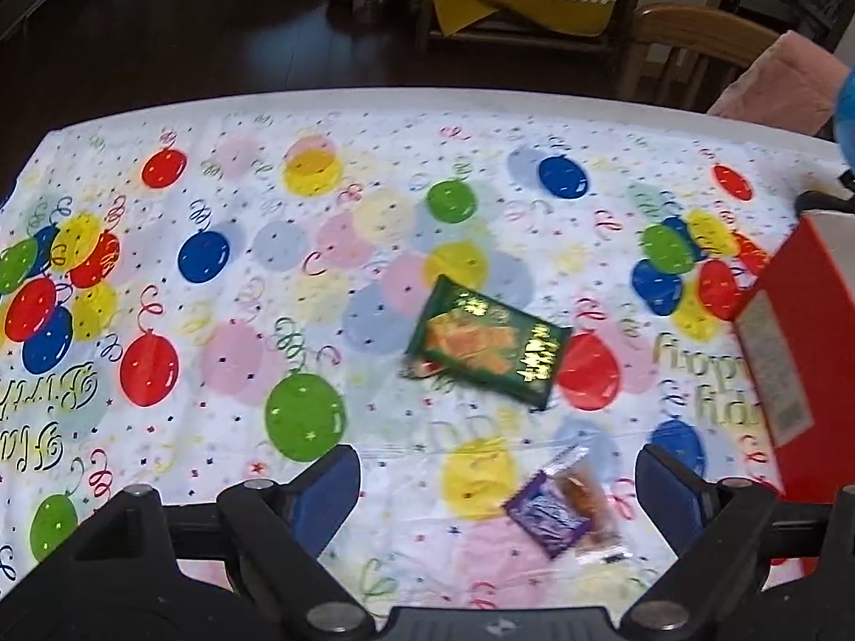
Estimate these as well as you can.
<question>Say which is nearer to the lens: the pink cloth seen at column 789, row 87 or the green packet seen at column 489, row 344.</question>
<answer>the green packet</answer>
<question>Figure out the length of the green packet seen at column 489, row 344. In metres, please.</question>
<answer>0.082 metres</answer>
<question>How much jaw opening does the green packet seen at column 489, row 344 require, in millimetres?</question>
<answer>48 millimetres</answer>
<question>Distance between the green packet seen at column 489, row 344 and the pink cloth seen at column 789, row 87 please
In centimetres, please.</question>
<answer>76.5 centimetres</answer>
